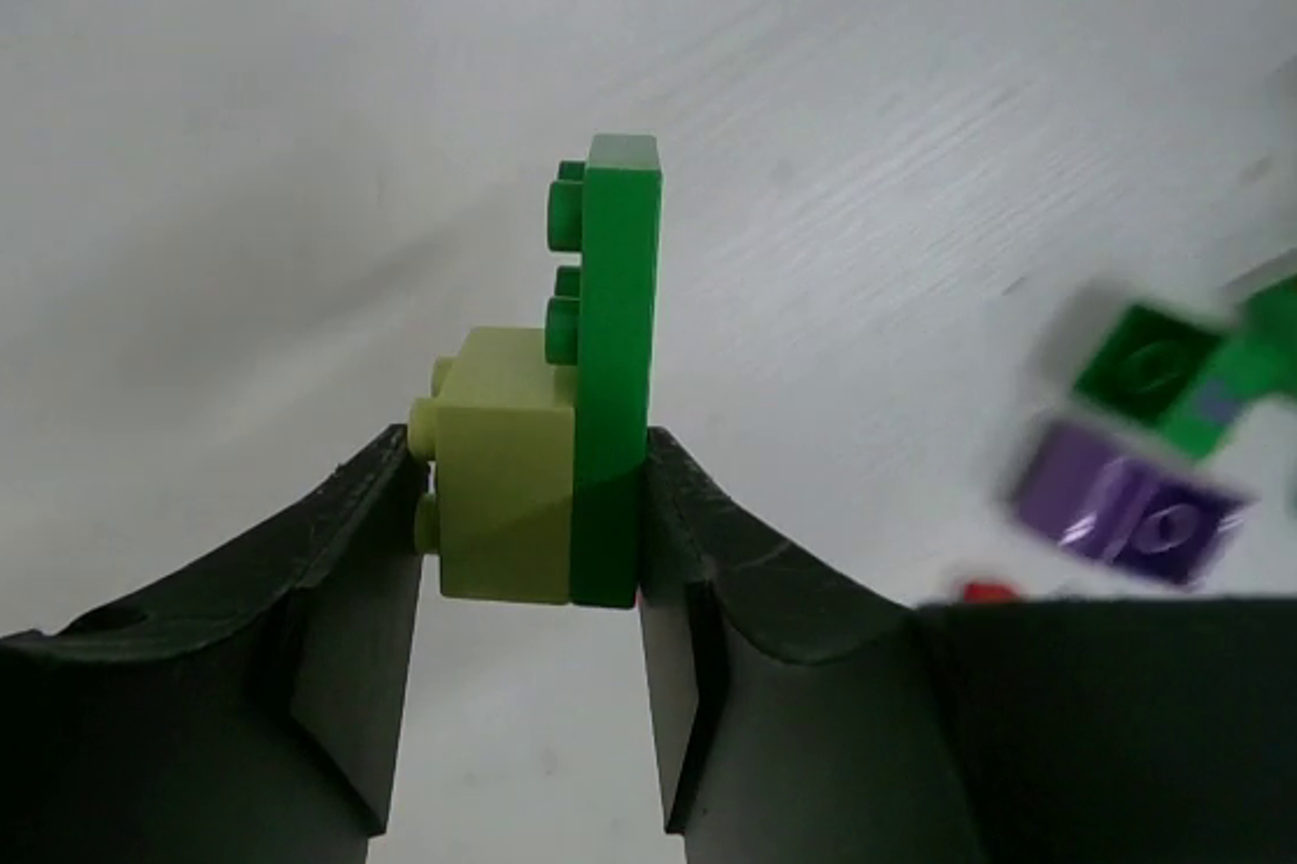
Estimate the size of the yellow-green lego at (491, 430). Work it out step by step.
Actual span ≈ 4.1 cm
Edge pixels: (491, 329), (491, 599)
Apparent span = 599 - 329 = 270 px
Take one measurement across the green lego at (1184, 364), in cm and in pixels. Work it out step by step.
Actual span ≈ 2.9 cm
Edge pixels: (1149, 429), (1205, 327)
Apparent span = √((1205 - 1149)² + (429 - 327)²) = 116 px
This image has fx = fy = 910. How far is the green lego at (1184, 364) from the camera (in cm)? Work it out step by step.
Depth = focal length · actual span / apparent span = 910 · 2.9 / 116 = 22.8 cm
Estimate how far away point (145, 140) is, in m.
0.191
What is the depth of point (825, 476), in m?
0.246
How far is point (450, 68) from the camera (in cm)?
19.7
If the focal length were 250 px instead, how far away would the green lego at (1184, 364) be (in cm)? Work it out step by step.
Depth = focal length · actual span / apparent span = 250 · 2.9 / 116 = 6.2 cm
